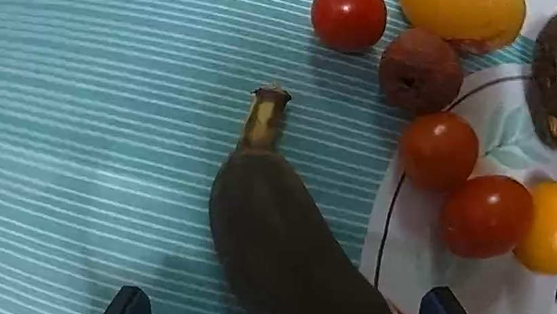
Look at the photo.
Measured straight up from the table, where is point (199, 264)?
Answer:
It's 0.000 metres up.
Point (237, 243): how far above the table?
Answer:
It's 0.018 metres up.
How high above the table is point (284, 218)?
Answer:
It's 0.021 metres up.
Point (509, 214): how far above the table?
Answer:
Its height is 0.025 metres.
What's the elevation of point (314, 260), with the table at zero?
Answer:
It's 0.022 metres up.
